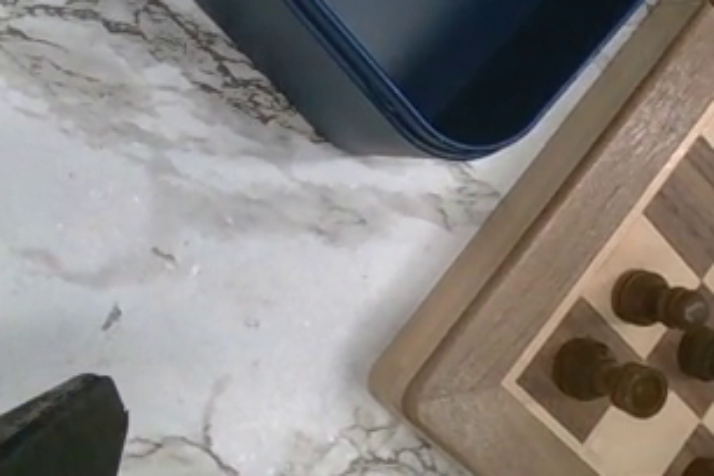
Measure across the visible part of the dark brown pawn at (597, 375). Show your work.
Real size ≈ 3.2 cm
Edge pixels: (556, 355), (661, 407)
Apparent size = √((661 − 556)² + (407 − 355)²) = 117 px
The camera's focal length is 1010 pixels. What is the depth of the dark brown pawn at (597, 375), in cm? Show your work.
Depth = focal length × real size ÷ apparent size = 1010 × 3.2 ÷ 117 = 27.6 cm
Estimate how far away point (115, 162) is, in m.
0.24
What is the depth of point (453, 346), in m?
0.26
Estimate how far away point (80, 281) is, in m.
0.24
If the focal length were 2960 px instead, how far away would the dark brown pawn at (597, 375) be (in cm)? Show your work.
Depth = focal length × real size ÷ apparent size = 2960 × 3.2 ÷ 117 = 81.0 cm
